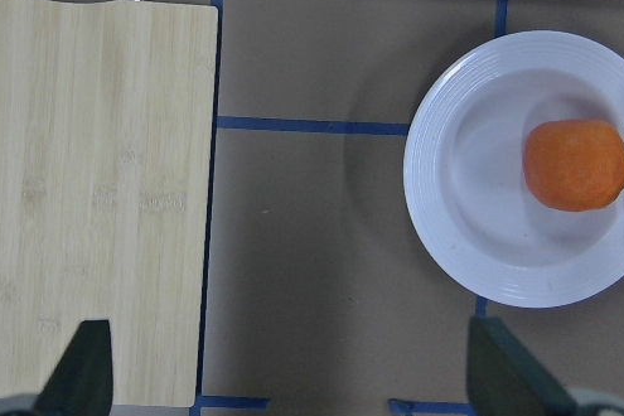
Operator: Find: distance between gripper tips and the orange.
Robot: 36.0 centimetres.
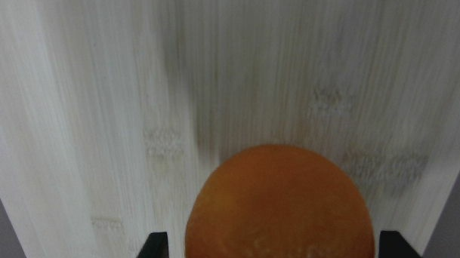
Operator: Find: distance between gripper tips and the orange.
Robot: 5.3 centimetres.
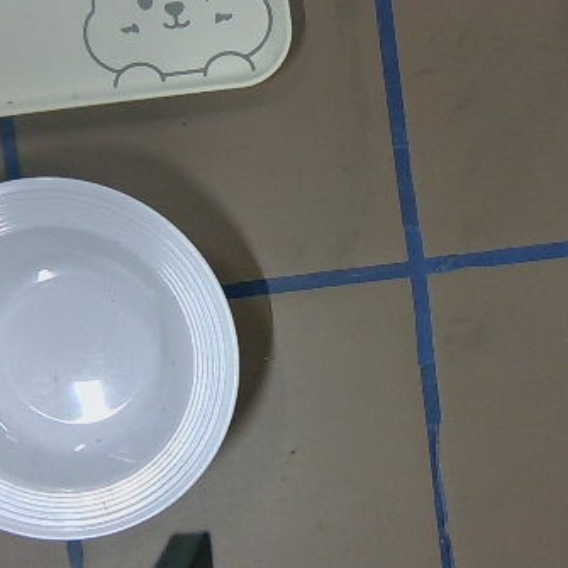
Operator: Find: distance between gripper tips and the plate at (56, 355).
Robot: 40.6 centimetres.
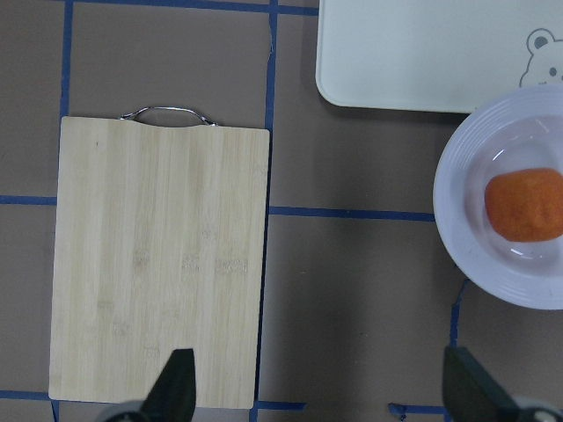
Operator: Find: distance between gripper tips and the plate at (513, 134).
Robot: 37.9 centimetres.
